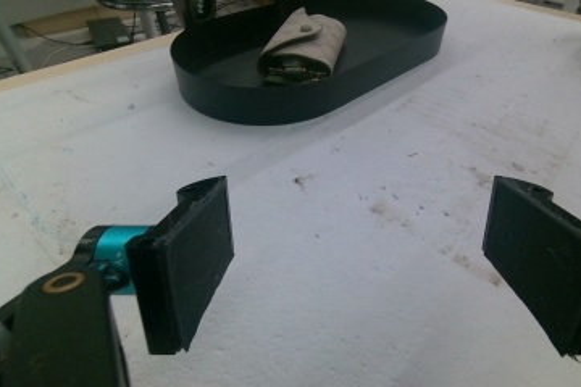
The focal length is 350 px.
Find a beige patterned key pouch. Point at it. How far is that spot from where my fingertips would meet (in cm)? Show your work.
Where the fingertips would meet: at (357, 216), depth: about 11.4 cm
Beige patterned key pouch: at (300, 54), depth: about 28.4 cm
Ahead = object depth - fingertip depth = 28.4 - 11.4 = 17.0 cm
Right of the fingertips: about -3.1 cm
Down from the fingertips: about -12.1 cm
Straight-line distance = sqrt(ahead^2 + right^2 + down^2) = sqrt(17.0^2 + (-3.1)^2 + (-12.1)^2) = 21.1 cm
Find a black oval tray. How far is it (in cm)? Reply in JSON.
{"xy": [394, 28], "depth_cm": 41.0}
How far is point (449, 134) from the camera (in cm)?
25.7
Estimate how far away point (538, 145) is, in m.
0.251
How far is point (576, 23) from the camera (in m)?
0.464
